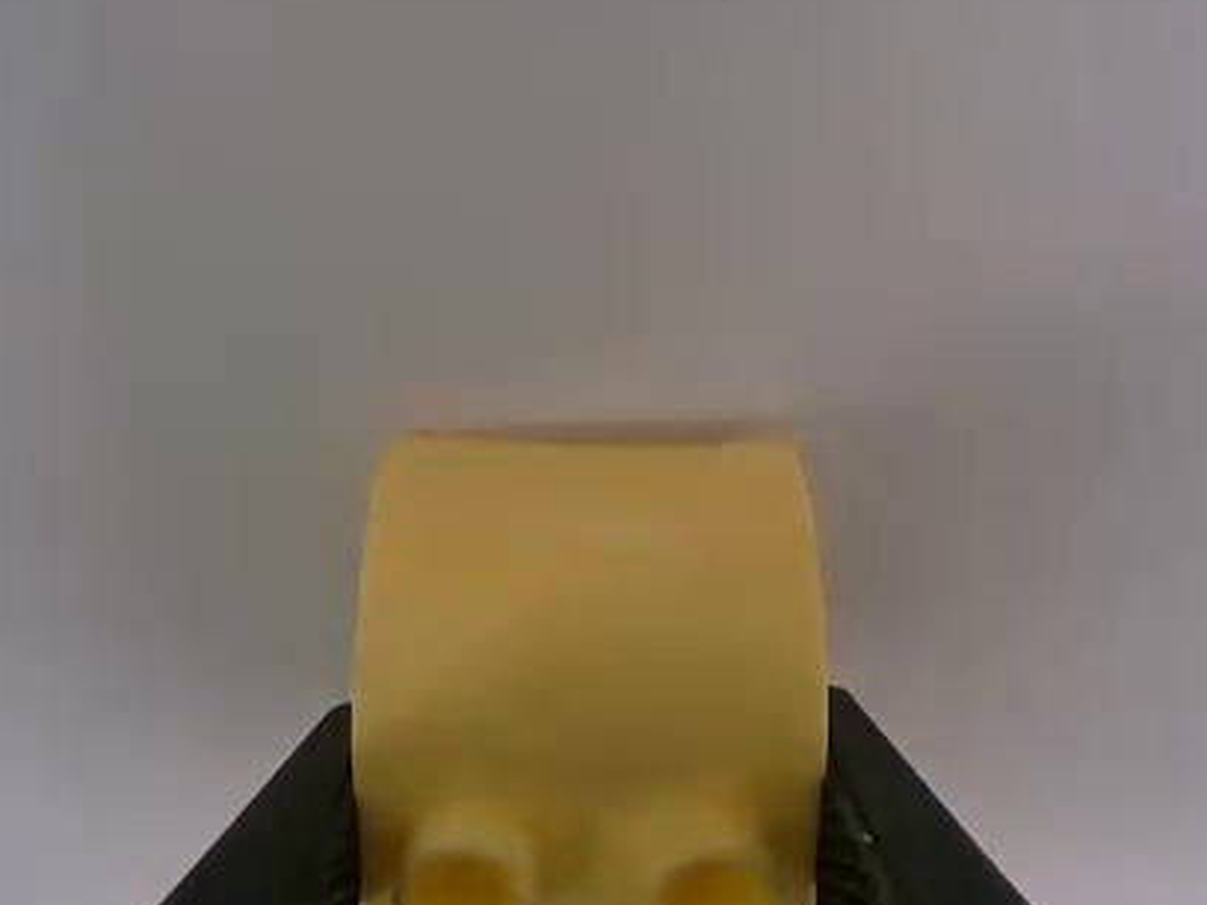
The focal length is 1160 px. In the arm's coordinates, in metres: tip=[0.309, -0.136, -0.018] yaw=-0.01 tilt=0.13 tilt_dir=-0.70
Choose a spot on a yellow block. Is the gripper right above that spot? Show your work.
Yellow block: at (590, 631)
Where the gripper would land: (587, 764)
Offset right in the picture ~ -0.001 m
Offset up in the picture ~ 0.025 m
Picture right, in the arm's axes = (cos(yaw), sin(yaw)) = (cos(-0.01), sin(-0.01)) = (1.000, -0.010)
Picture up, in the arm's axes = (-sin(yaw), cos(yaw)) = (0.010, 1.000)
Move = offset right * picture right + offset up * picture up = -0.001 * (1.000, -0.010) + 0.025 * (0.010, 1.000) = (-0.001, 0.025) m
New position = tip + move = (0.309, -0.136) + (-0.001, 0.025) = (0.308, -0.111) m
Length of the move = sqrt((-0.001)**2 + 0.025**2) = 0.025 m
Lined up (within 0.02 m)? 0.025 >= 0.02, so no
